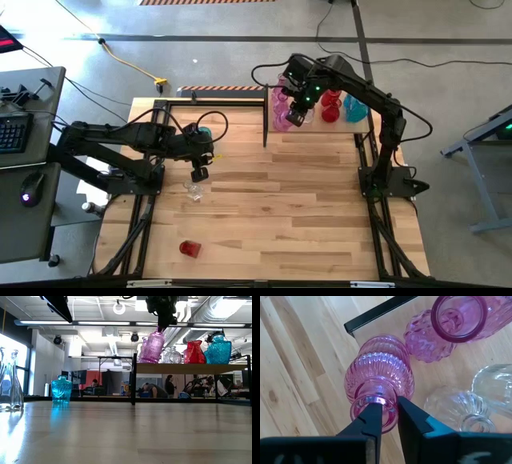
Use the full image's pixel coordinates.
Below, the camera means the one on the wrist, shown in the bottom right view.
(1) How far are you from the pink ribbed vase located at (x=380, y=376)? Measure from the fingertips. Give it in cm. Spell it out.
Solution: two centimetres
